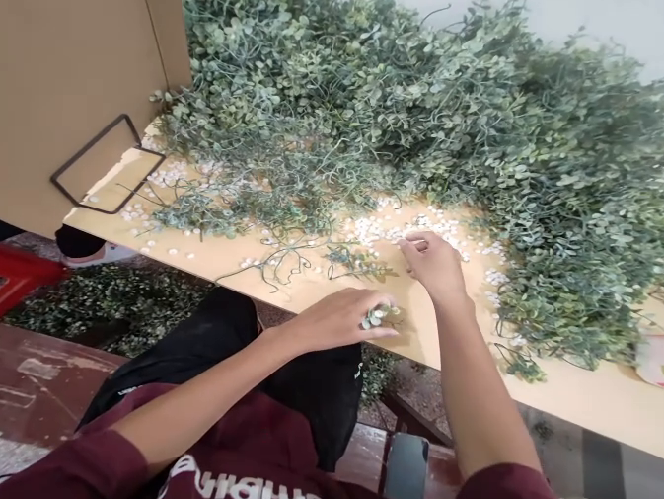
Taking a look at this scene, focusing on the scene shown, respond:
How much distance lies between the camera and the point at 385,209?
0.53 meters

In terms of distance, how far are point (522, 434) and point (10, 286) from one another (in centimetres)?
123.2

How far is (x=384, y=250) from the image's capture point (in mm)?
501

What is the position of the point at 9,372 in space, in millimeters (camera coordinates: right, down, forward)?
(-515, 259, 486)

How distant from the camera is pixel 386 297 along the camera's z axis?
1.294 ft

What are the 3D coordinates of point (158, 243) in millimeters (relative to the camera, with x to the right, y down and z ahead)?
(-231, -10, 401)

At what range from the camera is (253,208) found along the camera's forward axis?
0.45m

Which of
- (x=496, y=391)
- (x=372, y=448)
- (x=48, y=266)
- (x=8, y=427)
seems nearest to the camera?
(x=496, y=391)

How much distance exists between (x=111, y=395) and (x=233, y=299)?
258 mm

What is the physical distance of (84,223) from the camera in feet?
1.28

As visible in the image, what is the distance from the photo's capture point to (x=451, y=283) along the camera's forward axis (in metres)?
0.41

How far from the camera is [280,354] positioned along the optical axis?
0.36 meters

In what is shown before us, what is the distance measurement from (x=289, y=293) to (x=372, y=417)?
101.7 centimetres

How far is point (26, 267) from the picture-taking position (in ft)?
3.12

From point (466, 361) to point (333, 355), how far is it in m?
0.26

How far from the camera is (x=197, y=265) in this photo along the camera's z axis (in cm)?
40.5

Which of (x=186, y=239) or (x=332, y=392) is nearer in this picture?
(x=186, y=239)

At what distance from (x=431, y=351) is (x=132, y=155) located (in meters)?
0.57

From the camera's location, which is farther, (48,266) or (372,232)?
(48,266)

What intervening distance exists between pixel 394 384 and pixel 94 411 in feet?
3.23

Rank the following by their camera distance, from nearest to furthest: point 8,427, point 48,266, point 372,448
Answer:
point 8,427, point 372,448, point 48,266

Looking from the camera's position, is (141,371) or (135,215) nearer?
(135,215)

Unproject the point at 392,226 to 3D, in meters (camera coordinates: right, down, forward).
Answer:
(0.100, -0.053, 0.529)
